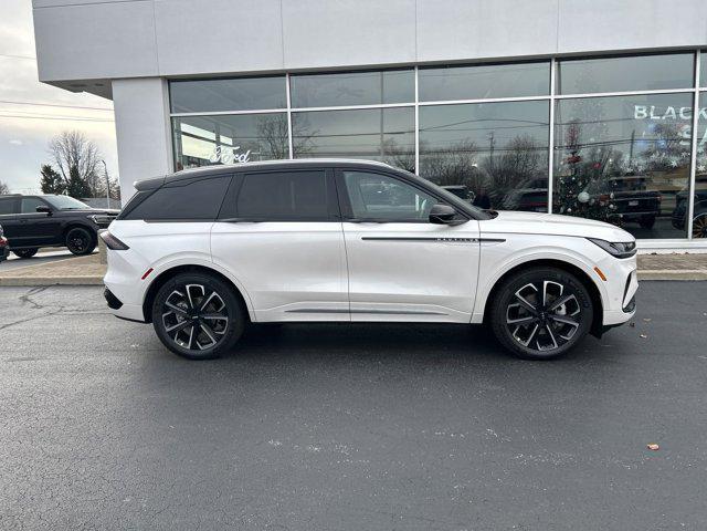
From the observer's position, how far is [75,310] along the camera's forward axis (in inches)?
282

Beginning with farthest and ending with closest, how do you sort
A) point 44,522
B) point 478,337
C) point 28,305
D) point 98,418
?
point 28,305 → point 478,337 → point 98,418 → point 44,522

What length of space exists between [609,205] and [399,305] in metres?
8.00

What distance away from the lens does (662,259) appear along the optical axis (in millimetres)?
9562

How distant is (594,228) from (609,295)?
604 millimetres

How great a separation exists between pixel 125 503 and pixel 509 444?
7.35 ft

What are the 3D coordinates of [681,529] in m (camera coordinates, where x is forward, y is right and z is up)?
(2.36, 1.52, -1.22)

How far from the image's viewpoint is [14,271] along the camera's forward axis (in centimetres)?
1007

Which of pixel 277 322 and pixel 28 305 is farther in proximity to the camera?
pixel 28 305

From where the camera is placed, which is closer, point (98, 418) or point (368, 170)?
point (98, 418)

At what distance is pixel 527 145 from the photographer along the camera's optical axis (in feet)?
34.9

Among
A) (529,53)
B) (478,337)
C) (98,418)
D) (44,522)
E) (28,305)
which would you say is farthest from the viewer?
(529,53)

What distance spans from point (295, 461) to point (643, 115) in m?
10.5

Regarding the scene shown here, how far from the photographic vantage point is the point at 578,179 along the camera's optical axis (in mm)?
10641

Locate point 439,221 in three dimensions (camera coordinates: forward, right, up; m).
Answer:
(4.41, 0.74, 0.38)

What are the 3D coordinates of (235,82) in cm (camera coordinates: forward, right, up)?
(1120, -260, 404)

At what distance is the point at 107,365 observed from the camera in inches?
190

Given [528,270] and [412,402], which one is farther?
[528,270]

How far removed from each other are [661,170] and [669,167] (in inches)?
7.1

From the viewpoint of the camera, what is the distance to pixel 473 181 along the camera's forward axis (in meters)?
10.8

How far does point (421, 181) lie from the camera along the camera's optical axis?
15.2 feet

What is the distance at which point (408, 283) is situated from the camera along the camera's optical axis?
4523 mm

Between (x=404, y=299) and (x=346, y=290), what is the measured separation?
0.53m
